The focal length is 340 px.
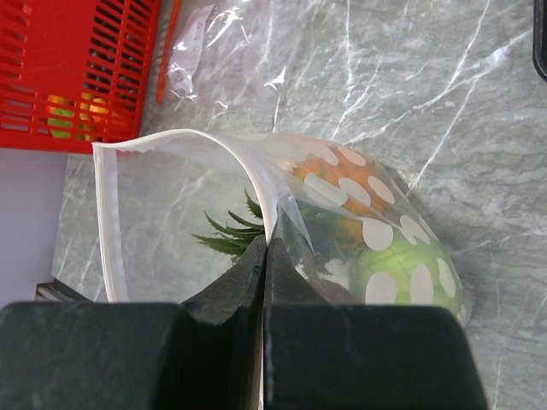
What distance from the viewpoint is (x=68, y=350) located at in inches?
1.23

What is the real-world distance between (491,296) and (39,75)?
561 mm

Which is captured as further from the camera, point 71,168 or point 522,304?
point 71,168

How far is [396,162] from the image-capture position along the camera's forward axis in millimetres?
346

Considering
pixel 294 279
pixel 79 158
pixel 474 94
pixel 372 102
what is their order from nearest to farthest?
1. pixel 294 279
2. pixel 474 94
3. pixel 372 102
4. pixel 79 158

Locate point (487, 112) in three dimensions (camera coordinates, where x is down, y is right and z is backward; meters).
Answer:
(-0.083, 0.191, -0.306)

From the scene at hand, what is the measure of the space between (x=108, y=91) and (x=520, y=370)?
1.985ft

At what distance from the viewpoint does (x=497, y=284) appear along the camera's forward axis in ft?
0.965

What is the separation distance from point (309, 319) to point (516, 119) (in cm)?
34.3

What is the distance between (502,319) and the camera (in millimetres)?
291

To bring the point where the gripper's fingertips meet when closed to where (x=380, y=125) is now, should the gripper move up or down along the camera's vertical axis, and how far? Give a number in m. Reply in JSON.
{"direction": "up", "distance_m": 0.101}

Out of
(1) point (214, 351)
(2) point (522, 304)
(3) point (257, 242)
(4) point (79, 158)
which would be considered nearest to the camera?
(1) point (214, 351)

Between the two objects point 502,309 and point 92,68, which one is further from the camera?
point 92,68

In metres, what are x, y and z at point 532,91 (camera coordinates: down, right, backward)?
(-0.097, 0.219, -0.289)

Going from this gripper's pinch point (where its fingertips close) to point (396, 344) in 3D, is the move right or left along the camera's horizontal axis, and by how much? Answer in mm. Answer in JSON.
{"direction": "right", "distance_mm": 16}

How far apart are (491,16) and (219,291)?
1.193ft

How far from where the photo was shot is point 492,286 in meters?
0.296

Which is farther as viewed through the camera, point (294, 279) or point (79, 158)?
point (79, 158)

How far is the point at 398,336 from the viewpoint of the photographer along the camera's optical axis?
32mm

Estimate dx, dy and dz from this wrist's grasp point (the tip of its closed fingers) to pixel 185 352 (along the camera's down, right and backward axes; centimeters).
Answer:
(-0.1, -0.6, 11.1)

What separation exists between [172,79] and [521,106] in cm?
46.3

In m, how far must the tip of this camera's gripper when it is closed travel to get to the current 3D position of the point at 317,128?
0.273

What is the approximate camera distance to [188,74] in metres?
0.512

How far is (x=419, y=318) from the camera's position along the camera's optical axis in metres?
0.033

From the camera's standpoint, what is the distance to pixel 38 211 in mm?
698

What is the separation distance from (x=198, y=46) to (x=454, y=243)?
43.9cm

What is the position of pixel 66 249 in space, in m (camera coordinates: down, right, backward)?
(0.096, -0.438, -0.683)
